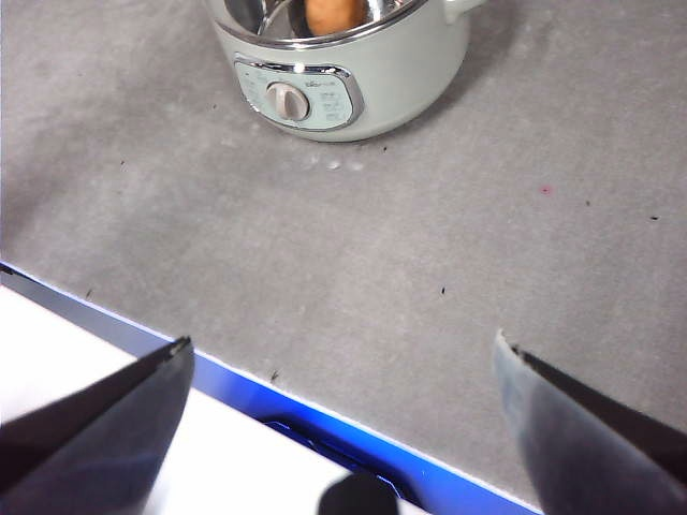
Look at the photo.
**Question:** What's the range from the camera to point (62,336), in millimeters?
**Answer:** Around 460 millimeters

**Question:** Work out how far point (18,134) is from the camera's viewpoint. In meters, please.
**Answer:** Around 0.596 meters

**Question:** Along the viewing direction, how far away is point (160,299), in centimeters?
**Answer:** Around 46.0 centimeters

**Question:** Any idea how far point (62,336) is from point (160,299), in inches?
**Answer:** Around 3.9 inches

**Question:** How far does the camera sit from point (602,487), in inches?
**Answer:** Around 3.5 inches

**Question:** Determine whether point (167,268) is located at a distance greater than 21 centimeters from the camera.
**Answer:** Yes

